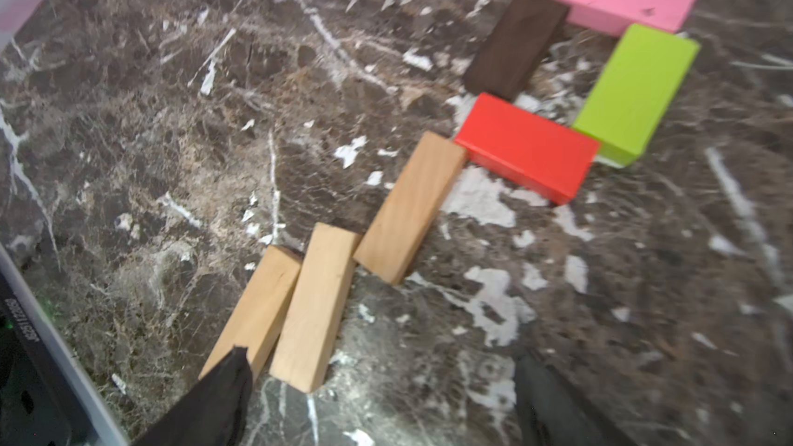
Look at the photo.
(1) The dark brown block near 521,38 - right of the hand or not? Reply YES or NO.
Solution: YES.
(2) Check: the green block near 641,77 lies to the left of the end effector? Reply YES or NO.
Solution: NO.
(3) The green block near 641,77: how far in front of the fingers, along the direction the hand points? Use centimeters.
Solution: I'd say 9 cm.
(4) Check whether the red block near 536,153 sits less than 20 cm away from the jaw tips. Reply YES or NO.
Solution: YES.
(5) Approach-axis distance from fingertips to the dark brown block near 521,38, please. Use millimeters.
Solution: About 122 mm along the axis.
